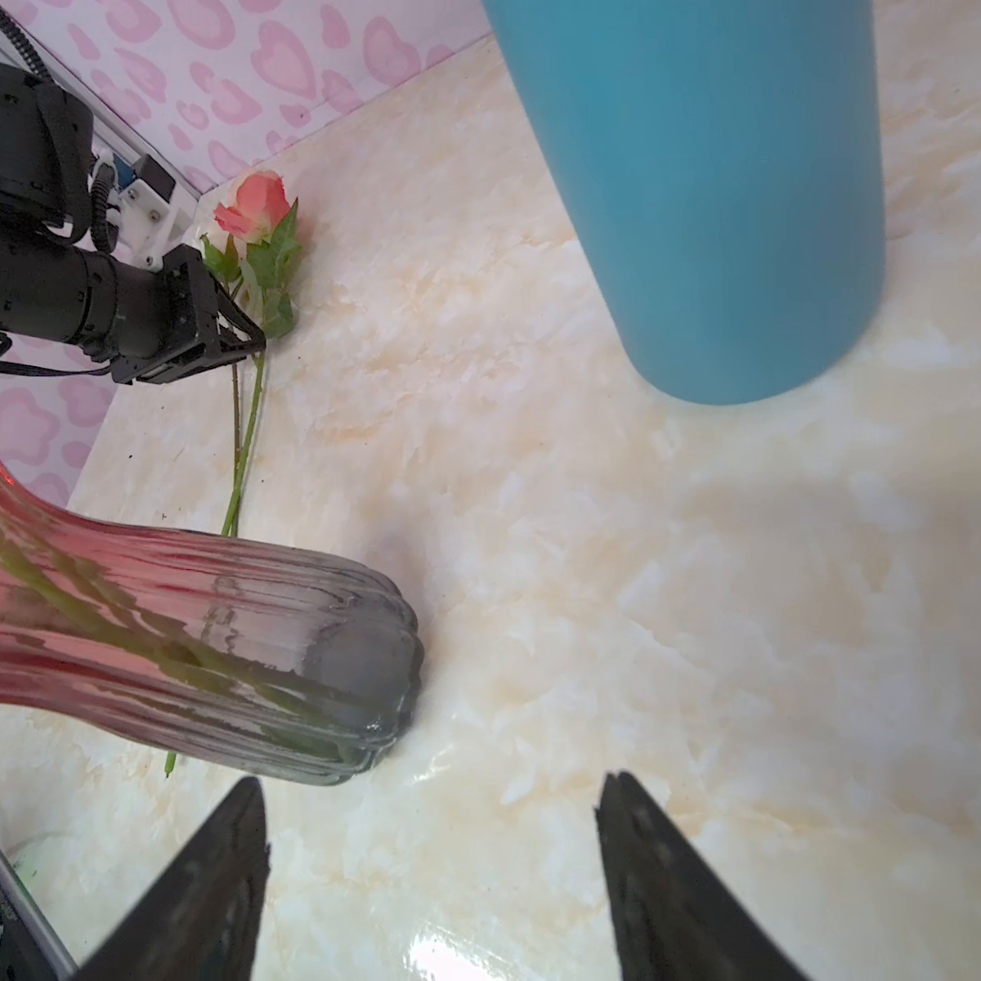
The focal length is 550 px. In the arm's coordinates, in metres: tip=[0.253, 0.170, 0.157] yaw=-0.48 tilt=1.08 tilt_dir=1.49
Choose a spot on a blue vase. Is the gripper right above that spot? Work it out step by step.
Blue vase: at (704, 117)
Spot straight below the gripper: (661, 803)
Error right in the picture: about 0.072 m
Error up in the picture: about 0.139 m
Picture right, in the arm's axes = (cos(yaw), sin(yaw)) = (cos(-0.48), sin(-0.48)) = (0.887, -0.462)
Picture up, in the arm's axes = (-sin(yaw), cos(yaw)) = (0.462, 0.887)
Move = error right * picture right + error up * picture up = 0.072 * (0.887, -0.462) + 0.139 * (0.462, 0.887) = (0.128, 0.090) m
Goal = tip + move = (0.253, 0.170) + (0.128, 0.090) = (0.381, 0.260) m
Length of the move = sqrt(0.128^2 + 0.090^2) = 0.156 m
Lined up (within 0.02 m)? 0.156 >= 0.02, so no
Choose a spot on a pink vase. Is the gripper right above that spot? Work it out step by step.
Pink vase: at (235, 651)
Spot straight below the gripper: (661, 803)
Error right in the picture: about -0.122 m
Error up in the picture: about 0.049 m
Picture right, in the arm's axes = (cos(yaw), sin(yaw)) = (cos(-0.48), sin(-0.48)) = (0.887, -0.462)
Picture up, in the arm's axes = (-sin(yaw), cos(yaw)) = (0.462, 0.887)
Move = error right * picture right + error up * picture up = -0.122 * (0.887, -0.462) + 0.049 * (0.462, 0.887) = (-0.086, 0.100) m
Goal = tip + move = (0.253, 0.170) + (-0.086, 0.100) = (0.167, 0.270) m
Length of the move = sqrt((-0.086)^2 + 0.100^2) = 0.132 m
Lined up (within 0.02 m)? 0.132 >= 0.02, so no
